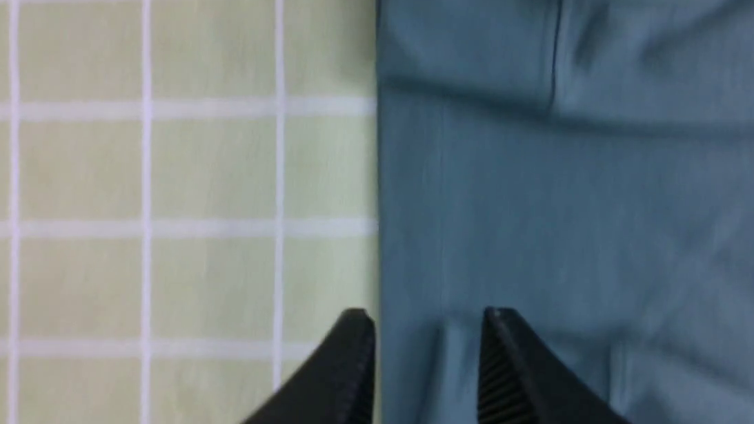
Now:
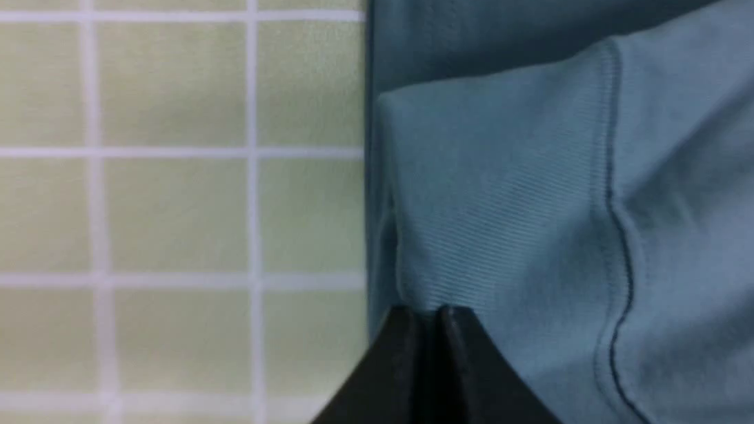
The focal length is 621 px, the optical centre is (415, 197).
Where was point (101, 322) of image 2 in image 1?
[144, 166]
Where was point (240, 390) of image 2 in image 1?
[261, 219]
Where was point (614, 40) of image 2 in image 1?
out of view
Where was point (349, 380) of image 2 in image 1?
on the gripper
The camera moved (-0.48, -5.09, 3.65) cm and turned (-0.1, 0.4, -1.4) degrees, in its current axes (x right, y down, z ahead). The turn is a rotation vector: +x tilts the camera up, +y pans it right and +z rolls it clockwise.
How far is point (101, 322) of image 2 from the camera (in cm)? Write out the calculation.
Match in image 1: (144, 166)
Lens distortion: small
Without the rotation = (144, 166) rotated by (0.1, -0.4, 1.4) degrees = (140, 158)
Shift in y = 158 - 322 = -164 px
Pixels from centre = 158 - 197 = -39 px
Depth = (focal length · move down - pixels from centre · move ahead) / shift = (621 · (-5.09) - (-39) · 3.65) / (-164) = (-3160.89 - (-142.35)) / (-164) = -3018.54 / (-164) = 18.4 cm
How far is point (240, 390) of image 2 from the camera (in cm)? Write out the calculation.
Match in image 1: (261, 219)
Lens distortion: small
Without the rotation = (261, 219) rotated by (0.1, -0.4, 1.4) degrees = (256, 214)
Shift in y = 214 - 390 = -176 px
Pixels from centre = 214 - 197 = 17 px
Depth = (focal length · move down - pixels from centre · move ahead) / shift = (621 · (-5.09) - 17 · 3.65) / (-176) = (-3160.89 - 62.05) / (-176) = -3222.94 / (-176) = 18.3 cm
